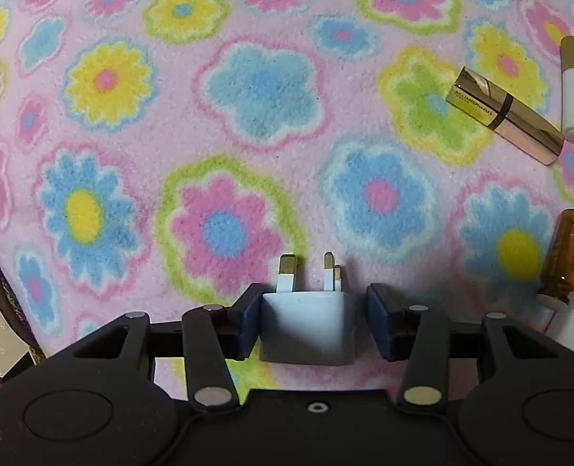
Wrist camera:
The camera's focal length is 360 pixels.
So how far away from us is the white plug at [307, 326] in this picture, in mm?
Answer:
131 millimeters
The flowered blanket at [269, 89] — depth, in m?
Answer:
0.169 meters
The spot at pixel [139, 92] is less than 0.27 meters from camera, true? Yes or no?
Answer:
Yes
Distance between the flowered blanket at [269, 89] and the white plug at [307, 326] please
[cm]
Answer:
11.5 centimeters
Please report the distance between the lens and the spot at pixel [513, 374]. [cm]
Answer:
6.0 centimeters
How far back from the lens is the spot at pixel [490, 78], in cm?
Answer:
16.8 centimeters
